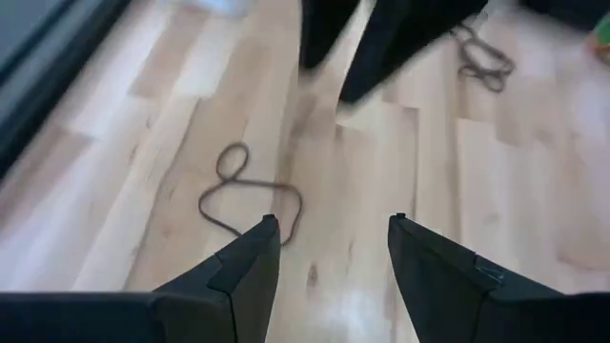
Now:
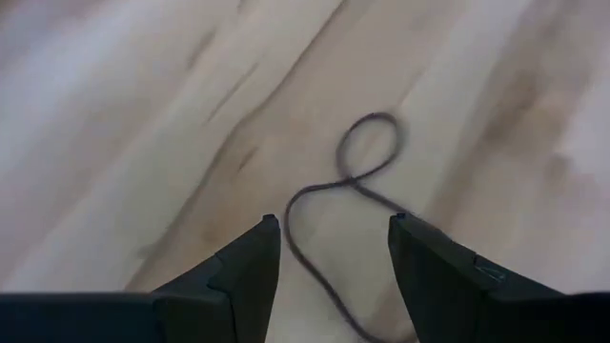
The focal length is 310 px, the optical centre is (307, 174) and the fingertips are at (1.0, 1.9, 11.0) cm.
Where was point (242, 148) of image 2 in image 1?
[168, 188]
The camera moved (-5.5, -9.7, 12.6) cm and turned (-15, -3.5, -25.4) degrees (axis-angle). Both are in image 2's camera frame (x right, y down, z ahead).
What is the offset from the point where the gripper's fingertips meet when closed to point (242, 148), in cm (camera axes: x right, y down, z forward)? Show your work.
Same point in image 1: (168, 188)
Lens distortion: small
With the camera's turn undone = (168, 188) rotated by (15, 3.5, 25.4) degrees = (209, 50)
Disparity in y = 50 - 148 = -98 px
Pixels from centre = 50 - 174 = -124 px
Depth = (focal length * move down - pixels from centre * move ahead) / disparity = (310 * (-9.7) - (-124) * 12.6) / (-98) = (-3007 - (-1562.4)) / (-98) = -1444.6 / (-98) = 14.7 cm
Right of the camera = (x - centre x) * depth / focal length = (242 - 307) * 14.7 / 310 = -3.1 cm
Down from the camera = (y - centre y) * depth / focal length = (148 - 174) * 14.7 / 310 = -1.2 cm
From the fingertips = (right, down, depth) - fingertips = (-3.1, -1.2, 14.7) - (1.0, 1.9, 11.0) = (-4.1, -3.1, 3.7) cm
Would closing now pinch that exact spot? no
